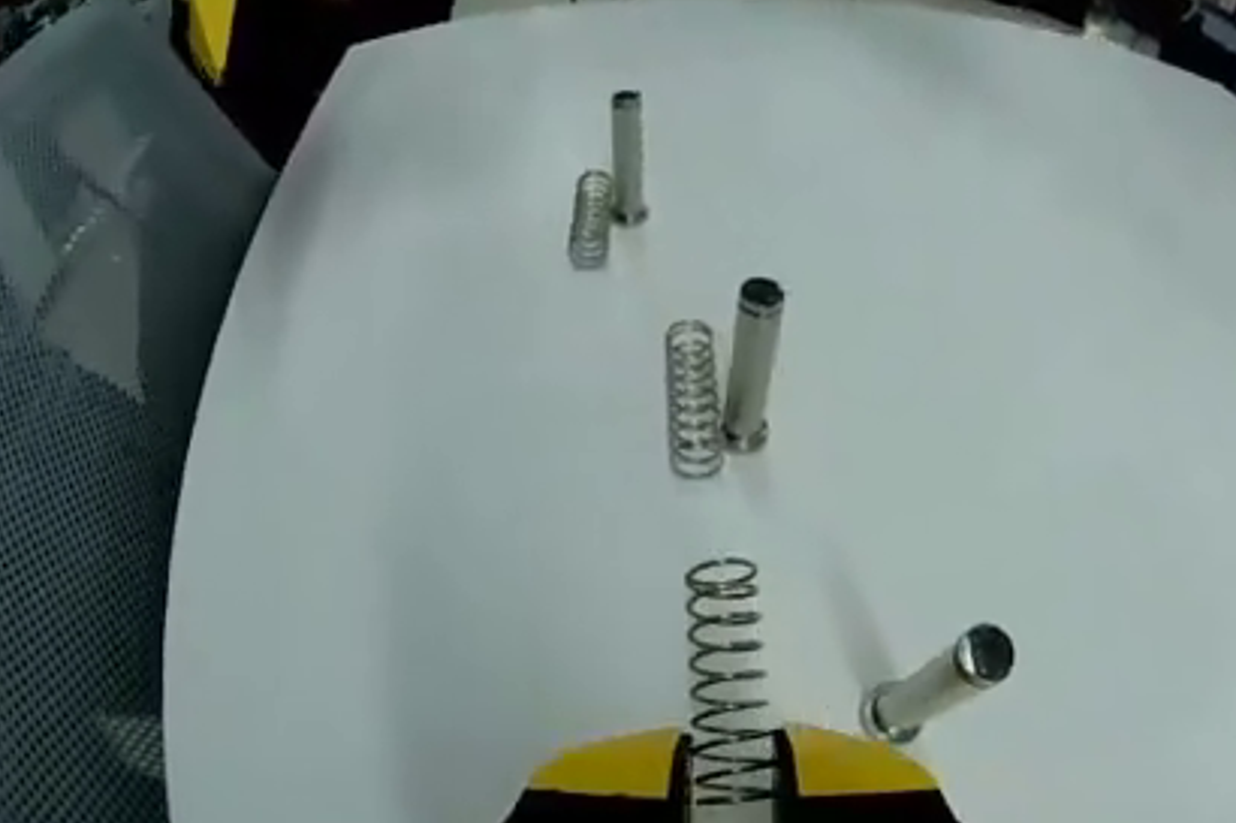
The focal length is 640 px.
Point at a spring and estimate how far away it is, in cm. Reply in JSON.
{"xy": [749, 779], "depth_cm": 14.1}
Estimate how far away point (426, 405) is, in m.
0.197
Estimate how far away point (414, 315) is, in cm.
22.1
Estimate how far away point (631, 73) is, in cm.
35.7
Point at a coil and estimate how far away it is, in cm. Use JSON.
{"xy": [595, 200], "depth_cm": 25.3}
